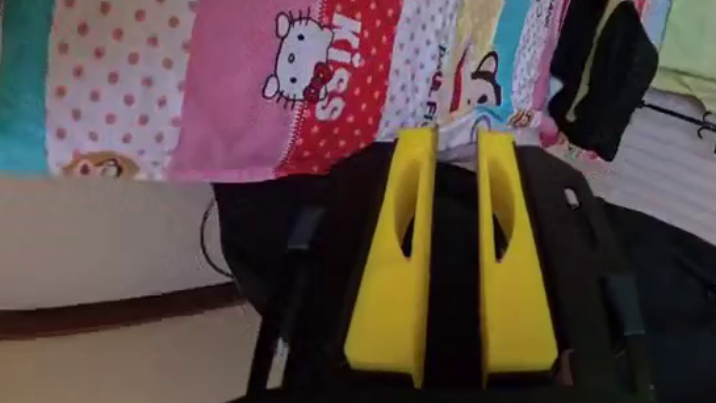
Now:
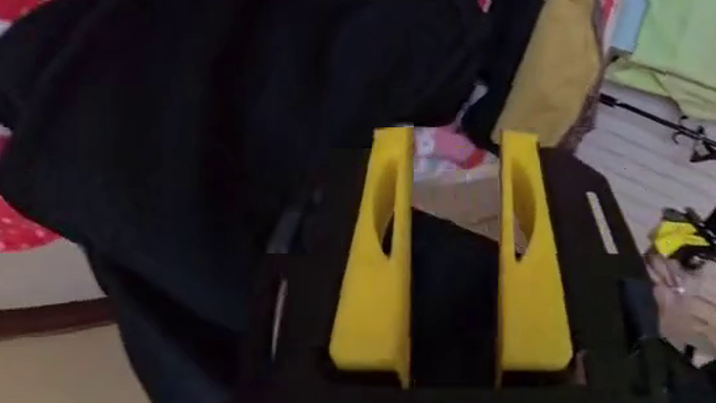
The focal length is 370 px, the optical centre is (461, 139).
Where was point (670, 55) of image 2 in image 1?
[692, 58]
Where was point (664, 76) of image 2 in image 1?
[687, 77]
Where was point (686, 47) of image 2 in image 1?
[705, 50]
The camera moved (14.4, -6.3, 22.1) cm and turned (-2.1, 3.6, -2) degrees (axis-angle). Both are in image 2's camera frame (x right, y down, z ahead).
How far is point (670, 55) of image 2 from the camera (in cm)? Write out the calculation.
Same point in image 1: (692, 58)
Lens distortion: too large to triangulate
Depth ≈ 191.4 cm
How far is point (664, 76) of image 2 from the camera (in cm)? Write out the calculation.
Same point in image 1: (687, 77)
Lens distortion: too large to triangulate
Depth ≈ 202.0 cm
